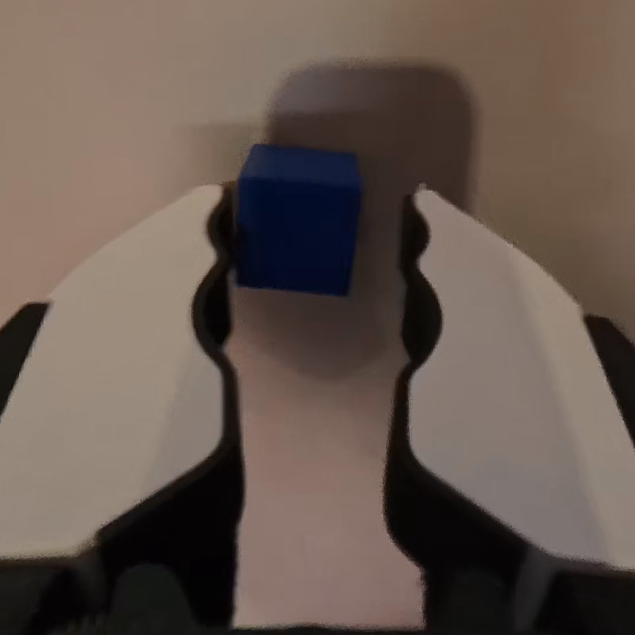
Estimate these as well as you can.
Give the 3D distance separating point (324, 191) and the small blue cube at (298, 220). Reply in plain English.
A straight line from point (324, 191) to the small blue cube at (298, 220) would be 0.8 cm long.
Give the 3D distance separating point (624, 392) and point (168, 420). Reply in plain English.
A straight line from point (624, 392) to point (168, 420) would be 5.7 cm long.
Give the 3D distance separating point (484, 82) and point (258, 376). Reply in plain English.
A straight line from point (484, 82) to point (258, 376) would be 9.6 cm long.
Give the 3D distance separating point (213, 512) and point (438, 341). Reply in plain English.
A straight line from point (213, 512) to point (438, 341) would be 3.6 cm long.
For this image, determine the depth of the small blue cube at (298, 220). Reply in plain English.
The small blue cube at (298, 220) appears at a camera distance of 12.7 cm.
